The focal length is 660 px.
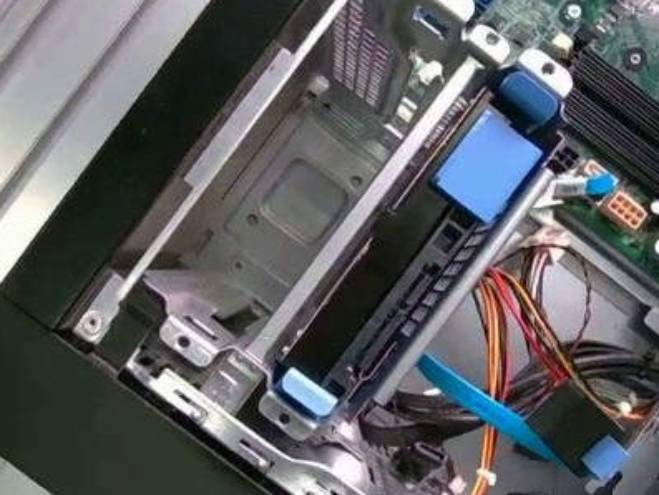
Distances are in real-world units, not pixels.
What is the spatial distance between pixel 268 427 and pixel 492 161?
0.100 m

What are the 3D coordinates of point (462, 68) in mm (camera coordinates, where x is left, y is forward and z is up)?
(-38, 191, 51)

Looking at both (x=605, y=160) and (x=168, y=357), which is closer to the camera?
(x=168, y=357)

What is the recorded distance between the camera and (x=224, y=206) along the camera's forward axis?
34.1 cm

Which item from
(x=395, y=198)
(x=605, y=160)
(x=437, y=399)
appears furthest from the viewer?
(x=605, y=160)

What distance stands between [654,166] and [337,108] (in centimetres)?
16.1

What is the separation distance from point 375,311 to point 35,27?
0.875 feet

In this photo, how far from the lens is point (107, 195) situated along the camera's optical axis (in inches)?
6.77

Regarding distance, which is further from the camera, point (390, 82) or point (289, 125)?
point (289, 125)

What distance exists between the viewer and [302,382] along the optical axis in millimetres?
182

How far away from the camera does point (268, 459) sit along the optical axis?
0.575ft

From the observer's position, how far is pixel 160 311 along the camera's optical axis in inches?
6.99

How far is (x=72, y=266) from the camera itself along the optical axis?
0.563 ft

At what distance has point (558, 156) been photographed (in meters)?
0.319

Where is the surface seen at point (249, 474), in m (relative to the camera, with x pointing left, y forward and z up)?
(0.021, 0.172, -0.060)

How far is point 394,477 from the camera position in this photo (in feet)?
0.912

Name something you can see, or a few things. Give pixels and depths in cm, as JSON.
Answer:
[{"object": "disk", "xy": [394, 301], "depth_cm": 19.1}]

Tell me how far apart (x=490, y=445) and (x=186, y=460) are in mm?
136
